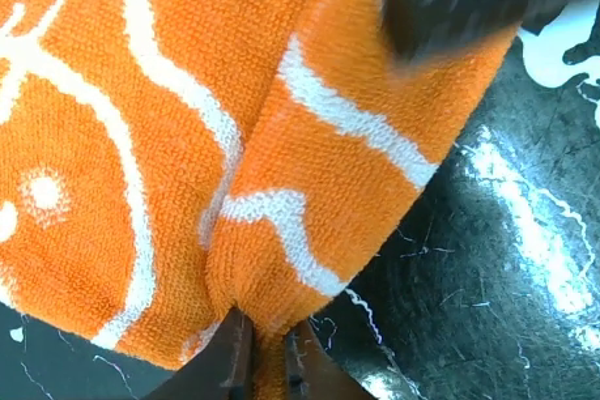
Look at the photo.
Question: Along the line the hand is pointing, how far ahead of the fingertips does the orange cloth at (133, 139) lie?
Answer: 28 millimeters

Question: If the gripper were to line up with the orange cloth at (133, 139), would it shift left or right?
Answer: left

